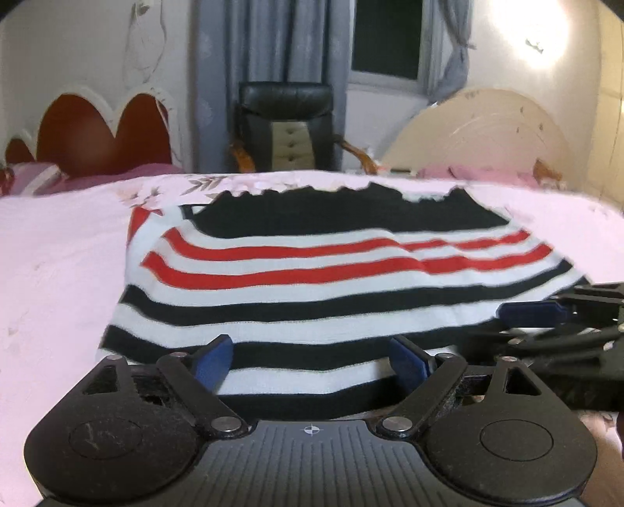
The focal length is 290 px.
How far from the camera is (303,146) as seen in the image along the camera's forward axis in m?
1.27

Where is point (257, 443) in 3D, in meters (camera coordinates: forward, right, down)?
(0.057, -0.012, 0.037)

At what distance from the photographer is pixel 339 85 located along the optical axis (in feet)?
4.07

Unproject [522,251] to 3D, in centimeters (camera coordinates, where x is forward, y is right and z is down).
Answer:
(27.6, 24.6, -2.6)

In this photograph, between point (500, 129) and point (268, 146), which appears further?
point (500, 129)

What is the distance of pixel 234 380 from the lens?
6.03 inches

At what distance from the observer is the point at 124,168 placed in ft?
4.32

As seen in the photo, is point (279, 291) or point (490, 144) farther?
point (490, 144)

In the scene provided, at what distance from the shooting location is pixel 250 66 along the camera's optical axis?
1.12 metres

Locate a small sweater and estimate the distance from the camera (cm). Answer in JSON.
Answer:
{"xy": [319, 268], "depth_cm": 23.0}

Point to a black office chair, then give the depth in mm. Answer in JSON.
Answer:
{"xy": [286, 124], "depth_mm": 1203}

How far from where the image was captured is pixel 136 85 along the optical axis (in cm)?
110.8

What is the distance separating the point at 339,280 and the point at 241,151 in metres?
1.06

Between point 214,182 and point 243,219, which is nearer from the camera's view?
point 243,219

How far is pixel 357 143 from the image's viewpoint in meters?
1.58

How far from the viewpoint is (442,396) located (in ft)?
0.24

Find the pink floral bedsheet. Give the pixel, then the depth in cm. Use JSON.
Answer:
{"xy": [57, 273], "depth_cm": 21.2}

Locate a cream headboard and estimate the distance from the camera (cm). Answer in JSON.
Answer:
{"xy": [479, 137], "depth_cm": 153.3}

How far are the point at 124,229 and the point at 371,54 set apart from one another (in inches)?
66.06

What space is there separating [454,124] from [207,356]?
6.264 ft

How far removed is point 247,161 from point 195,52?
729 millimetres
